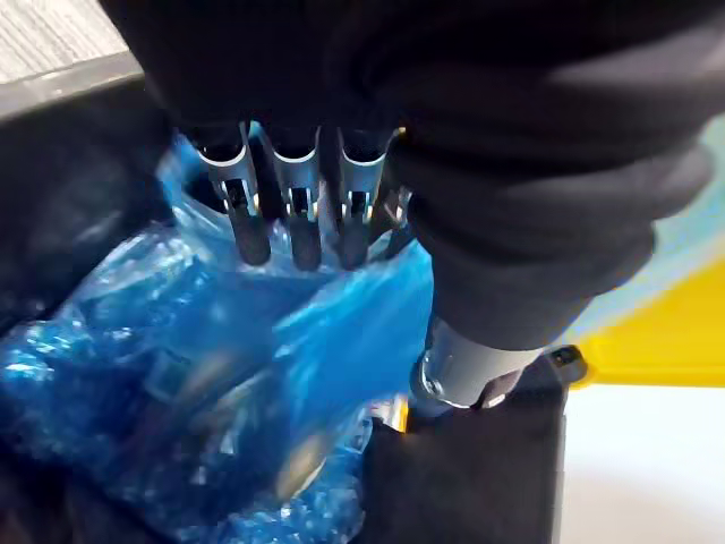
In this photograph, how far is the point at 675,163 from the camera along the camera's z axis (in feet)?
0.151

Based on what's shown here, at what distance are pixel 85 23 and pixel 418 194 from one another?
0.695 metres

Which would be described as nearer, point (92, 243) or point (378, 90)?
point (378, 90)

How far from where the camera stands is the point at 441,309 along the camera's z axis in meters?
0.081

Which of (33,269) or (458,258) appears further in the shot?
(33,269)

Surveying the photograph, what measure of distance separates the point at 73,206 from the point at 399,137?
0.152m

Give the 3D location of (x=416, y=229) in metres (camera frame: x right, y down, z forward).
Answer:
(0.008, -0.010, 0.065)

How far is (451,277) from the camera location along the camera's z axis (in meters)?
0.068

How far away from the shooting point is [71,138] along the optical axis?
0.267 ft

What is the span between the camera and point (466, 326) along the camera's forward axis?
0.255 ft

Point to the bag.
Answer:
(216, 375)

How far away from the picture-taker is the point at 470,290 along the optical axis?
2.64 inches

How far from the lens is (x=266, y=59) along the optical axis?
64mm

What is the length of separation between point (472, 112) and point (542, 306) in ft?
0.127

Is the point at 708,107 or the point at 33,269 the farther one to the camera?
the point at 33,269

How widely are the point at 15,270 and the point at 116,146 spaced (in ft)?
0.352

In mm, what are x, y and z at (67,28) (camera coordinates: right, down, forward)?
(-421, -350, 466)

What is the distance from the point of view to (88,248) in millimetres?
182
